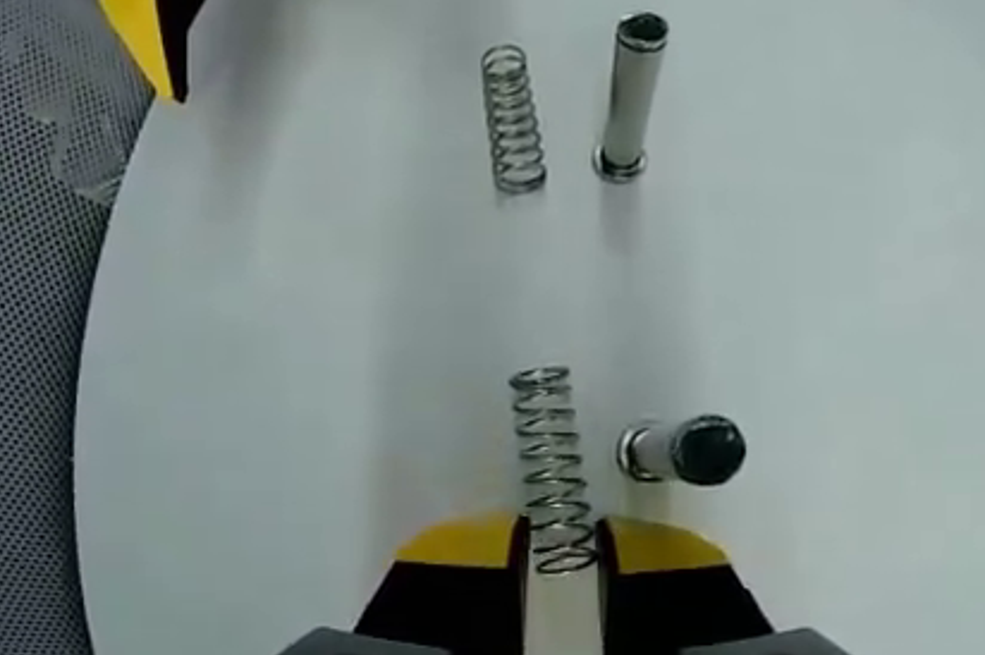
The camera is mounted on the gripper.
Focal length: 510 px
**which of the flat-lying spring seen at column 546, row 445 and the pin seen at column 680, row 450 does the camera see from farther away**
flat-lying spring

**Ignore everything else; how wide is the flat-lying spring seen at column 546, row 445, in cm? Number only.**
1.5

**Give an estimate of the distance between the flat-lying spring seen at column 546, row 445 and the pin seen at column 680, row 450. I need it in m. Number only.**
0.064

